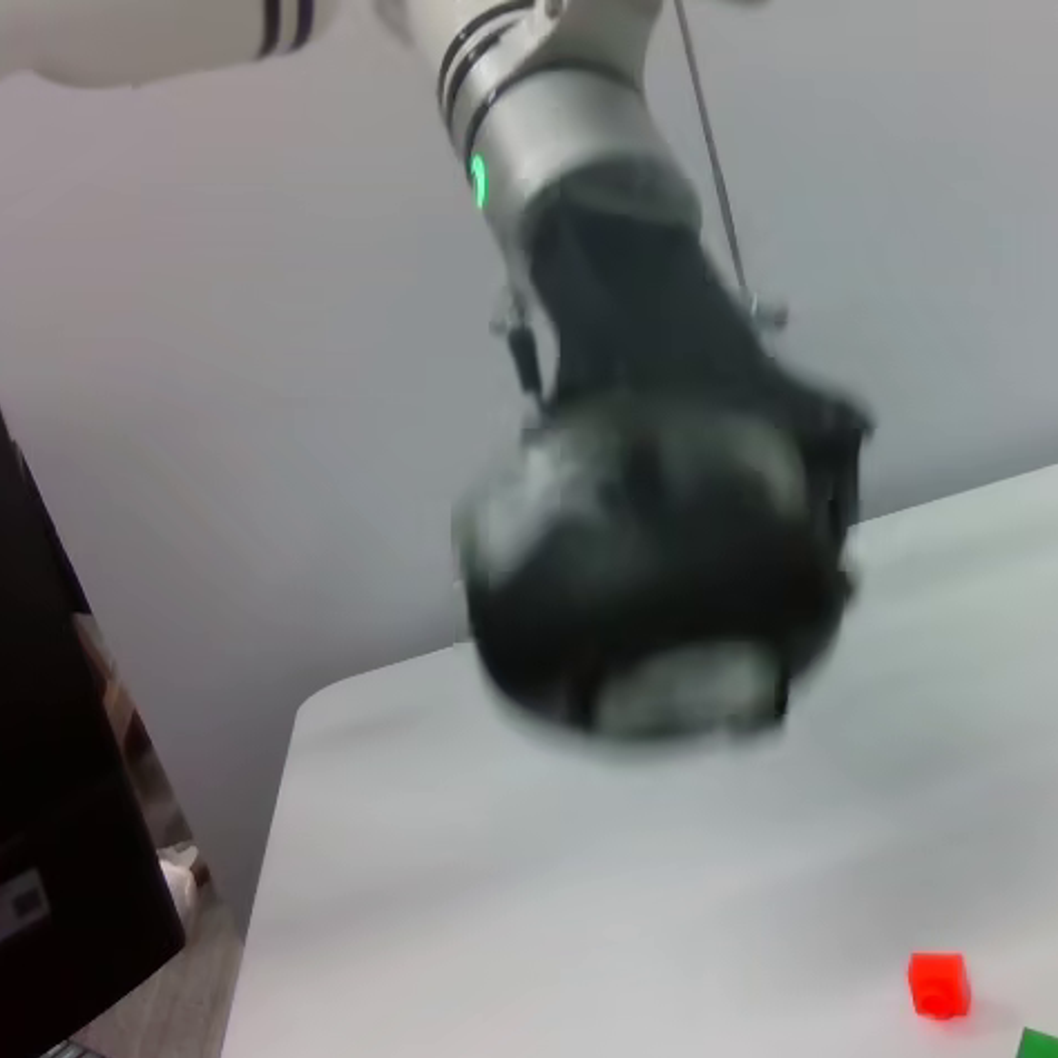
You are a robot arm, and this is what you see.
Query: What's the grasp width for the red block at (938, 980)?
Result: 0.7 inches
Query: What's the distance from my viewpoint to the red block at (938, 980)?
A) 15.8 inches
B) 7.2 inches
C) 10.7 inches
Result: A
